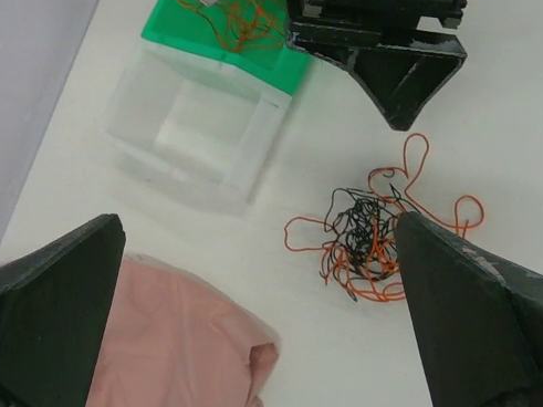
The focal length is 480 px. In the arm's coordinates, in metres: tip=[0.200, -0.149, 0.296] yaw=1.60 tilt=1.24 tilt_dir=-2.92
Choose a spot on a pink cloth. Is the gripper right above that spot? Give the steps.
Pink cloth: pixel (189, 355)
Where the gripper would land: (436, 276)
Gap right in the image ≈ -0.229 m
Gap up in the image ≈ -0.066 m
Image right, in the arm's axes = (cos(yaw), sin(yaw)) = (cos(1.60), sin(1.60)) = (-0.029, 1.000)
Image up, in the arm's axes = (-sin(yaw), cos(yaw)) = (-1.000, -0.029)
Move = gap right · image right + gap up · image up = -0.229 · (-0.029, 1.000) + (-0.066) · (-1.000, -0.029) = (0.073, -0.227) m
New position = tip + move = (0.200, -0.149) + (0.073, -0.227) = (0.273, -0.376) m
Distance to move = √(0.073² + (-0.227)²) = 0.238 m
Lined up (within 0.02 m)? 0.238 ≥ 0.02, so no
